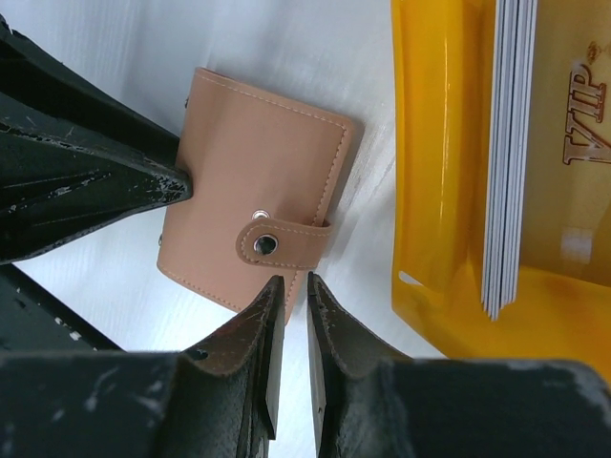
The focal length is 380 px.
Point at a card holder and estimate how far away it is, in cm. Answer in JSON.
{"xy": [262, 153], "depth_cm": 16.1}
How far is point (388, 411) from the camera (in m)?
0.04
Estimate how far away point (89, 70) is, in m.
0.21
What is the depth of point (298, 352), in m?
0.20
